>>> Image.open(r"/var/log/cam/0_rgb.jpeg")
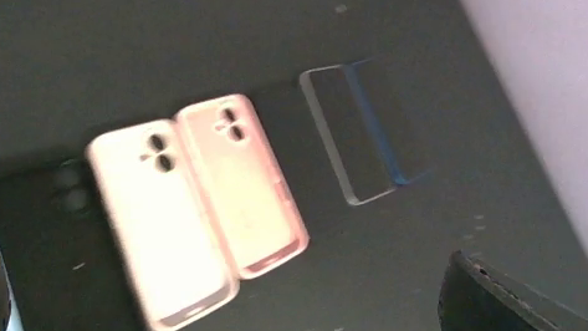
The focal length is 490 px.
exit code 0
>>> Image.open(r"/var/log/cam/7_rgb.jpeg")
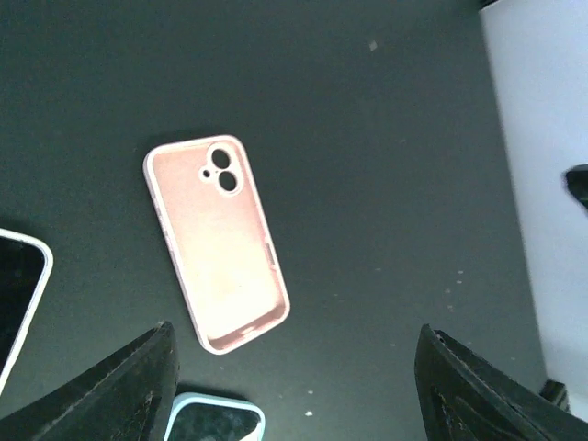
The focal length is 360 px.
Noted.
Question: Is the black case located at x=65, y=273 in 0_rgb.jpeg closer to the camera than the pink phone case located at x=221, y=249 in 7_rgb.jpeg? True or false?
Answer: false

